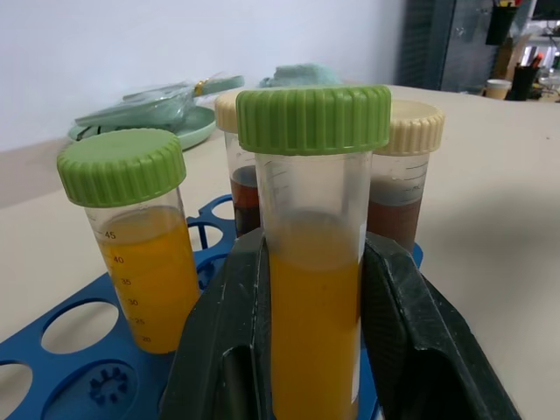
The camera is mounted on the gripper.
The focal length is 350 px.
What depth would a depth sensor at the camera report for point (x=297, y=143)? 0.069 meters
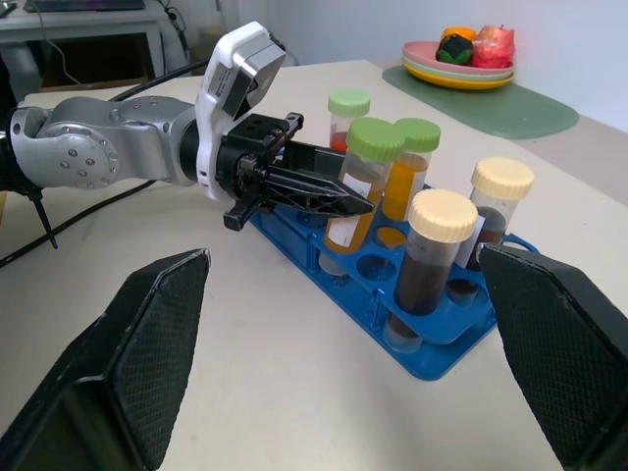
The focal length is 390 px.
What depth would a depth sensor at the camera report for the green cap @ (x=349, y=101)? 0.304 meters
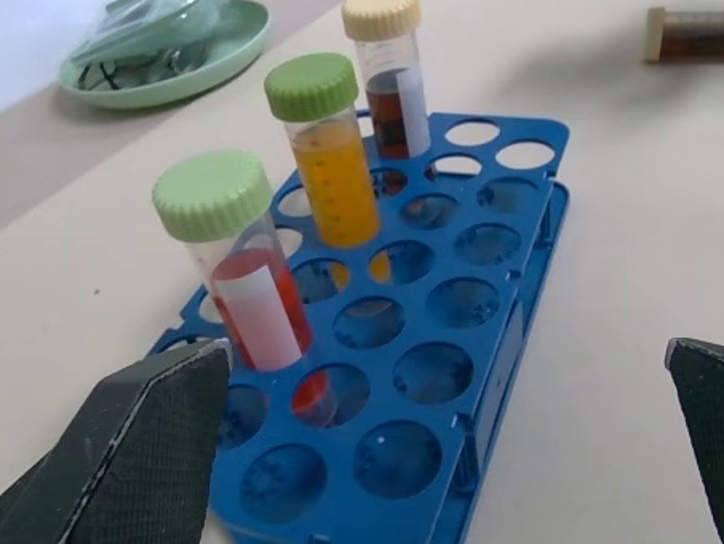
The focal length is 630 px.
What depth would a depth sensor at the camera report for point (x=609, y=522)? 0.199 meters
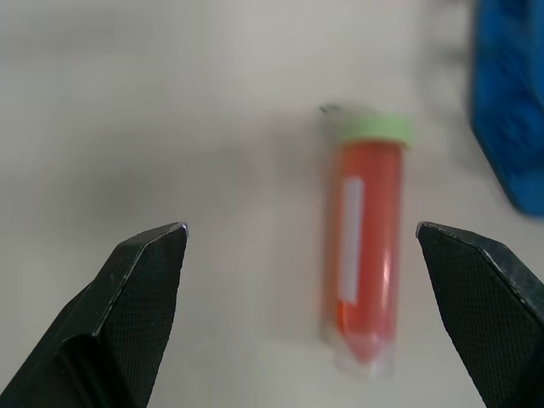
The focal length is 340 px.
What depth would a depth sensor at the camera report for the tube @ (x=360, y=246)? 0.156 meters
